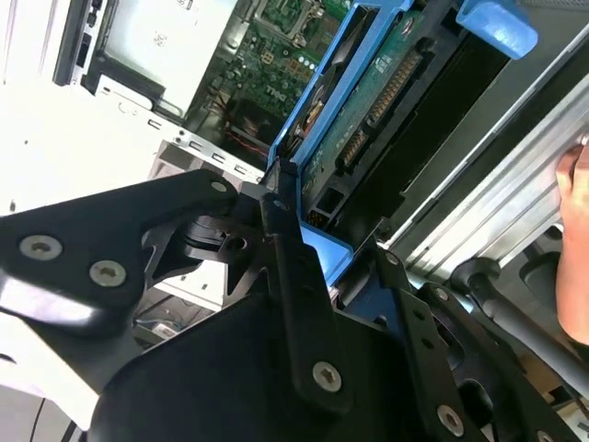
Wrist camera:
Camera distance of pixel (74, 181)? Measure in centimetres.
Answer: 53.3 cm.
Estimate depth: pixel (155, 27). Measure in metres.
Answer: 0.279 m.
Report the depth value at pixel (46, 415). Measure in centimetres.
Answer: 106.3 cm.
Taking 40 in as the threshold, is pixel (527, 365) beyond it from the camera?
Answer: Yes.
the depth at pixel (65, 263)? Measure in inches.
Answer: 2.6 in.
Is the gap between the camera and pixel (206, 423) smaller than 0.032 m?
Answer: No.
